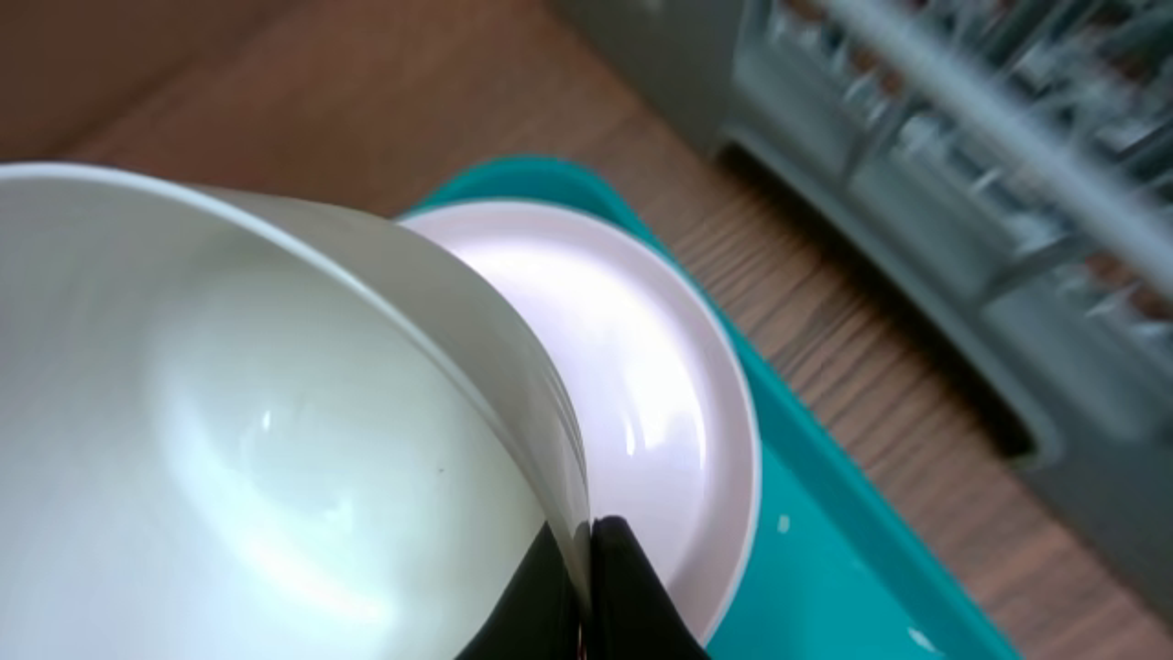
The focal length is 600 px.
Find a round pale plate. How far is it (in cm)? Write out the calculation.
Position in the image: (620, 319)
Opposite edges: (516, 203), (747, 560)
Size in pixels = √((747 − 516)² + (560 − 203)²) = 425 px
True size ≈ 14.5 cm
Distance from the camera = focal length × true size ÷ size in pixels = 600 × 14.5 ÷ 425 = 20.5 cm
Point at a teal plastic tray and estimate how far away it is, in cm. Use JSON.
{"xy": [849, 594], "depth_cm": 20.1}
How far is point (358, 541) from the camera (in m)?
0.13
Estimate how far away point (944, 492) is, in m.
0.21
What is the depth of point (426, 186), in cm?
26.1
